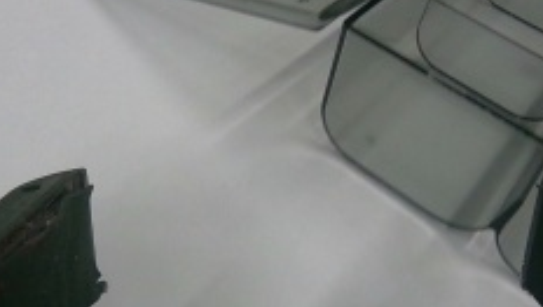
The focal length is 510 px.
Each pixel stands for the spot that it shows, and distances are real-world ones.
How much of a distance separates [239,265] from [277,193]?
0.027 m

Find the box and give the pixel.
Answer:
(495, 97)

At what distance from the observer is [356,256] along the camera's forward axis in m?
0.142

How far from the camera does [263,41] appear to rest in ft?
0.636

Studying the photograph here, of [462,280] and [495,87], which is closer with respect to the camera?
[462,280]

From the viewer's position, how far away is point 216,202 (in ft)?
0.481

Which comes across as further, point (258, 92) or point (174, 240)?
point (258, 92)

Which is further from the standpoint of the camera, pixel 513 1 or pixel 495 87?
pixel 513 1

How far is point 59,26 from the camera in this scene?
18.4 cm

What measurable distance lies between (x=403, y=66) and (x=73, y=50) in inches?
4.50

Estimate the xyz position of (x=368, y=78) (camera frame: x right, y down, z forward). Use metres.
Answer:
(0.026, -0.020, 0.136)

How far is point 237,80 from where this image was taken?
17.9cm

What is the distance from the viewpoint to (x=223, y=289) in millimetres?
131

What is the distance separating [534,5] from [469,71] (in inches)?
2.55

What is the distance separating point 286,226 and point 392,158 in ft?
0.122

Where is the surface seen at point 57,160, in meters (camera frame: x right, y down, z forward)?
(-0.063, 0.002, 0.148)

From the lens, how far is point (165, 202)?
0.144 metres

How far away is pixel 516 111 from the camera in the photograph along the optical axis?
0.186 meters
